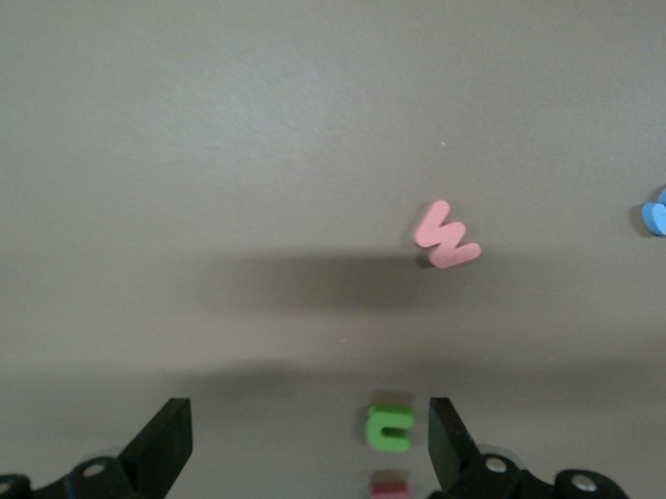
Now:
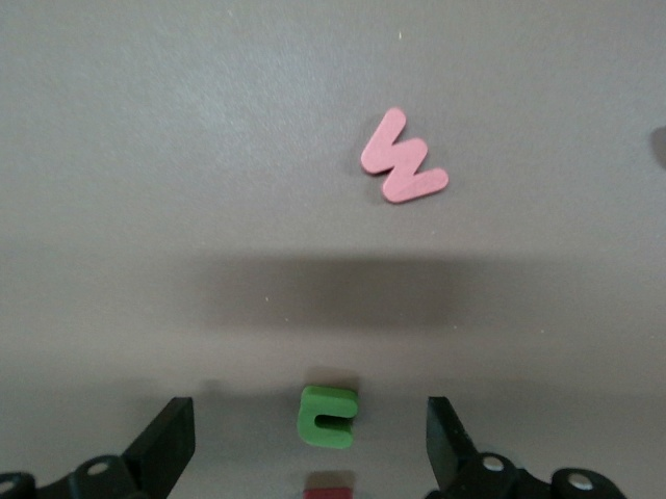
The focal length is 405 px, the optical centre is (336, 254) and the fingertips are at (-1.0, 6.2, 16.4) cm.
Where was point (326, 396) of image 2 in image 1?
[389, 412]
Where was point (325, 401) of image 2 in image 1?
[388, 417]
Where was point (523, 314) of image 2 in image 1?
[537, 346]
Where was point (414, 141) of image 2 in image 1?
[456, 224]
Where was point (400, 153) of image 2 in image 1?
[445, 233]
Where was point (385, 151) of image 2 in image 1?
[434, 231]
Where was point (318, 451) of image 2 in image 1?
[381, 454]
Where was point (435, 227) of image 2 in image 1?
[470, 284]
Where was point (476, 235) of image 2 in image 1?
[501, 289]
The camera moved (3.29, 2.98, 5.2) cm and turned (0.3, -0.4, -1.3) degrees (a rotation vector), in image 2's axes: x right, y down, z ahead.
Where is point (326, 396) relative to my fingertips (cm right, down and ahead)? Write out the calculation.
Same point in image 1: (389, 412)
Lens distortion: small
Without the rotation = (389, 412) rotated by (-0.3, 0.4, 1.3) degrees = (388, 416)
Shift in x = 388 - 326 = 62 px
Pixels from centre = 388 - 336 = 52 px
Depth = (focal length * move right - pixels from centre * move ahead) / shift = (405 * 3.29 - 52 * 5.2) / 62 = (1332.45 - 270.4) / 62 = 1062.05 / 62 = 17.1 cm
Right of the camera = (x - centre x) * depth / focal length = (326 - 336) * 17.1 / 405 = -0.4 cm
Down from the camera = (y - centre y) * depth / focal length = (396 - 254) * 17.1 / 405 = 6.0 cm
Offset = (right, down, depth) - fingertips = (-0.4, 6.0, 17.1) - (-1.0, 6.2, 16.4) = (0.6, -0.2, 0.7) cm
Between the fingers? maybe
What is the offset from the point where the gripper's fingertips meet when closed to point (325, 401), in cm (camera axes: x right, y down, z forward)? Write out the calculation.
Same point in image 1: (388, 417)
Lens distortion: small
Without the rotation = (388, 417) rotated by (-0.3, 0.4, 1.3) degrees = (387, 421)
Shift in x = 387 - 325 = 62 px
Pixels from centre = 387 - 336 = 51 px
Depth = (focal length * move right - pixels from centre * move ahead) / shift = (405 * 3.29 - 51 * 5.2) / 62 = (1332.45 - 265.2) / 62 = 1067.25 / 62 = 17.2 cm
Right of the camera = (x - centre x) * depth / focal length = (325 - 336) * 17.2 / 405 = -0.5 cm
Down from the camera = (y - centre y) * depth / focal length = (401 - 254) * 17.2 / 405 = 6.2 cm
Offset = (right, down, depth) - fingertips = (-0.5, 6.2, 17.2) - (-1.0, 6.2, 16.4) = (0.5, 0.0, 0.8) cm
Between the fingers? maybe
